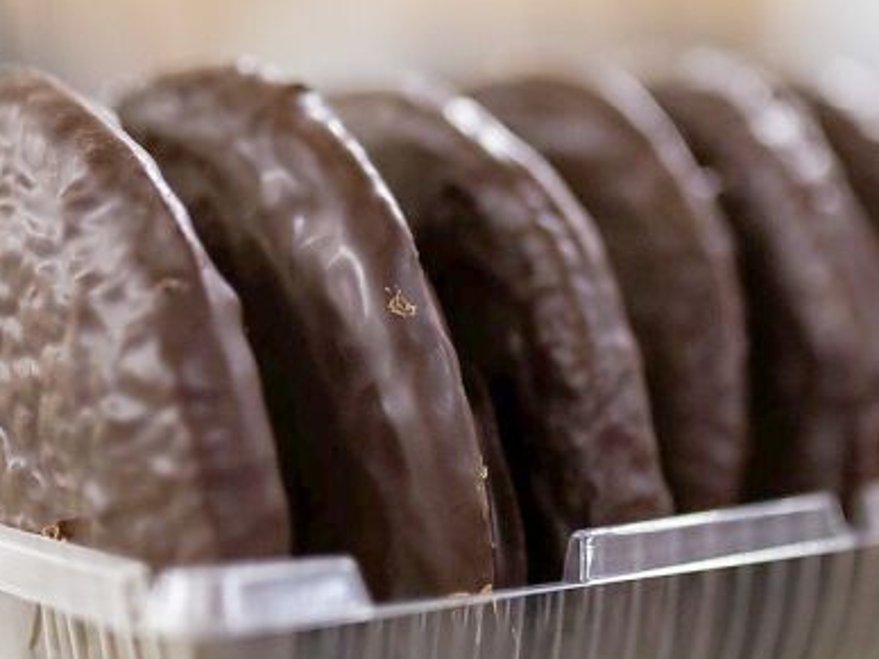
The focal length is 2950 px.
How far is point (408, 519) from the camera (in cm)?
29.2
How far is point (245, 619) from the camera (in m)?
0.280
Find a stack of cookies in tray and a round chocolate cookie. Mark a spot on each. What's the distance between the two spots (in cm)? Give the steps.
Stack of cookies in tray: pixel (581, 300), depth ~ 31.3 cm
Round chocolate cookie: pixel (331, 329), depth ~ 29.4 cm
Offset across the image ~ 2.5 cm
Depth offset = 31.3 - 29.4 = 1.9 cm
Distance = sqrt(offset across the image**2 + depth offset**2) = sqrt(2.5**2 + 1.9**2) = 3.1 cm
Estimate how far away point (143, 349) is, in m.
0.284
